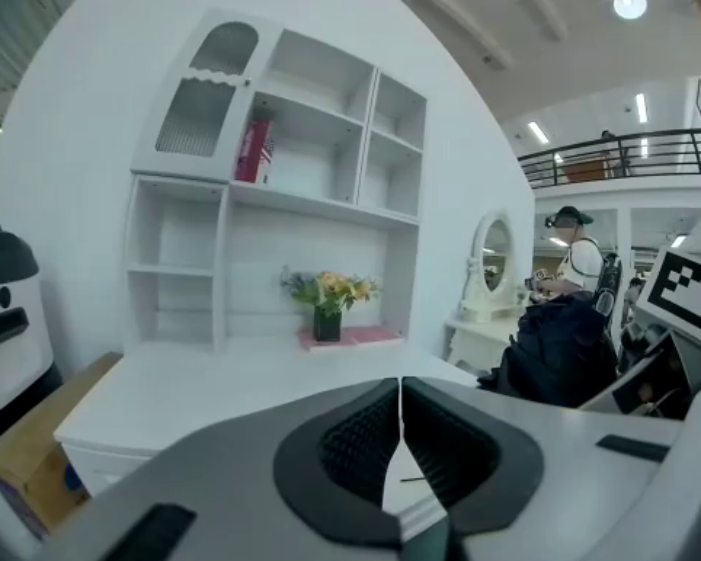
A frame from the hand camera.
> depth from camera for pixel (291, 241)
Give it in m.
0.90
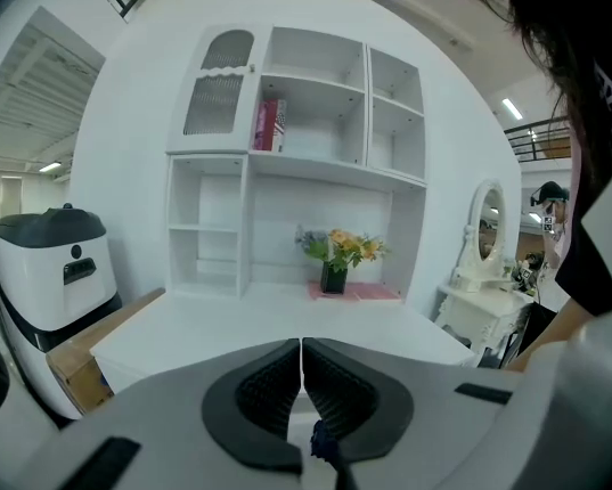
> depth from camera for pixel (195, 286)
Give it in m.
0.59
